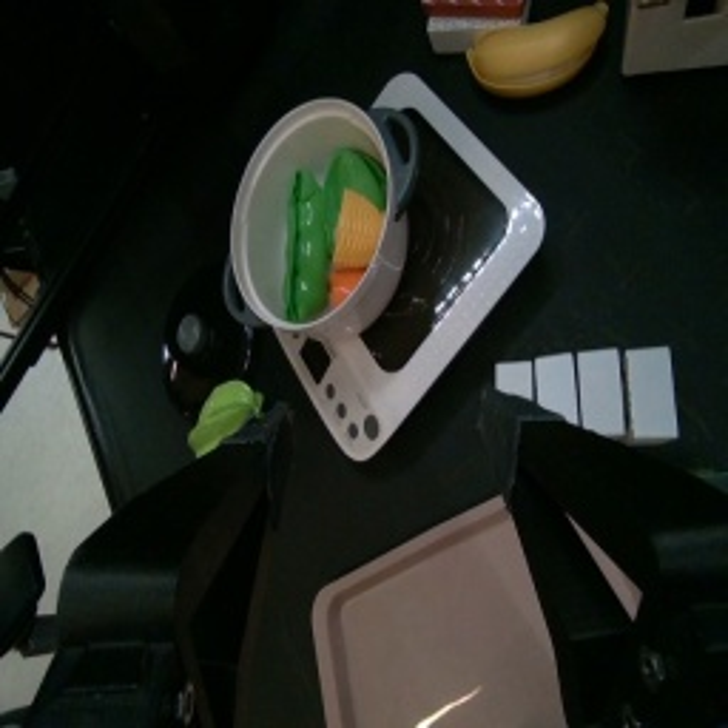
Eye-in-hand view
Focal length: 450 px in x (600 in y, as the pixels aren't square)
Q: Estimate depth: the pink tray @ (427,641). Answer in a sentence.
A: The pink tray @ (427,641) is at a depth of 27.9 centimetres.
Q: Estimate depth: the white scale @ (427,314). Answer in a sentence.
A: The white scale @ (427,314) is at a depth of 29.6 centimetres.
Q: Estimate depth: pixel (243,627). Answer in a sentence.
A: Pixel (243,627) is at a depth of 10.4 centimetres.
Q: Estimate depth: the metal pot @ (336,206). Answer in a sentence.
A: The metal pot @ (336,206) is at a depth of 28.7 centimetres.
Q: Estimate depth: the corn @ (356,240). Answer in a sentence.
A: The corn @ (356,240) is at a depth of 27.9 centimetres.
Q: Estimate depth: pixel (58,149). Answer in a sentence.
A: Pixel (58,149) is at a depth of 54.8 centimetres.
Q: Depth to pixel (288,268), please. Answer in a sentence.
A: The camera depth at pixel (288,268) is 29.6 centimetres.
Q: What distance separates pixel (641,92) from the camera? Answer in a sentence.
A: The depth of pixel (641,92) is 28.5 centimetres.
